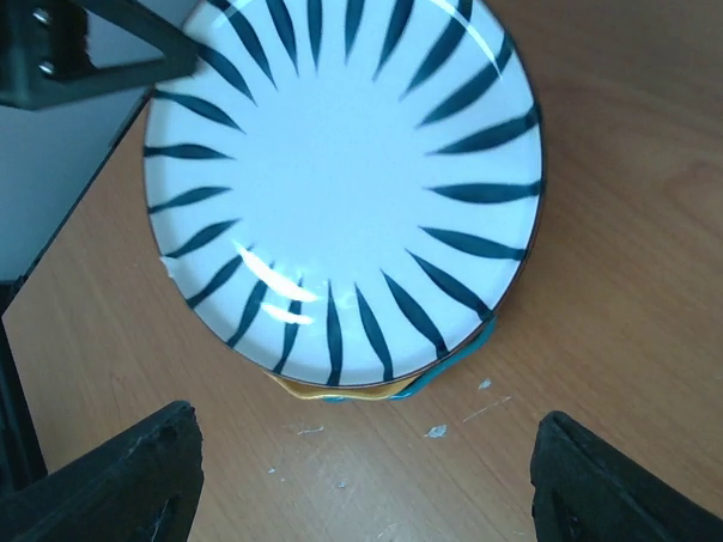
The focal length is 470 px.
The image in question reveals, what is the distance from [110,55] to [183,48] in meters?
0.319

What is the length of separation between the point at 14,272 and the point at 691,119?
715 mm

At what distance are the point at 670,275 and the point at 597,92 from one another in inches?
4.18

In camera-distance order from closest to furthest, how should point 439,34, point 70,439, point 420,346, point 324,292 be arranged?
point 439,34 → point 420,346 → point 324,292 → point 70,439

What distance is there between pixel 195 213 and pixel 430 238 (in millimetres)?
128

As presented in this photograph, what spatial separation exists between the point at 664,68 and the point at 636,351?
146mm

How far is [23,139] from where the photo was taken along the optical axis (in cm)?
50.0

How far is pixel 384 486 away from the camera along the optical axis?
0.270 meters

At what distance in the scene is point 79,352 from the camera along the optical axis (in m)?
0.446

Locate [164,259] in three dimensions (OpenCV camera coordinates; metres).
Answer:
(-0.107, -0.007, 0.255)

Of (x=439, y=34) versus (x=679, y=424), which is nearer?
(x=439, y=34)

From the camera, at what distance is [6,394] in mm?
492

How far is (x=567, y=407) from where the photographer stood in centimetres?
23.1

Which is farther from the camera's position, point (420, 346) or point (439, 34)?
point (420, 346)

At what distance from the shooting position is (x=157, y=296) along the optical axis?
40.4 cm

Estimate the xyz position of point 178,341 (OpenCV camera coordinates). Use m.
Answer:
(-0.148, 0.057, 0.379)

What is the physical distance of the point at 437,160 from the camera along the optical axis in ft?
0.637

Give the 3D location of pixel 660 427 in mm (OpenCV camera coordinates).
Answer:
(135, 71, 210)

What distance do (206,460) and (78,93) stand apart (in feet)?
0.834

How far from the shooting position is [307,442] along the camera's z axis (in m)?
0.302

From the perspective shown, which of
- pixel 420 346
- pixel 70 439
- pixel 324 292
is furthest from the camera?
pixel 70 439

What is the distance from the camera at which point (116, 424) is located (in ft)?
1.309

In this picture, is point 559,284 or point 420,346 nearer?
point 420,346
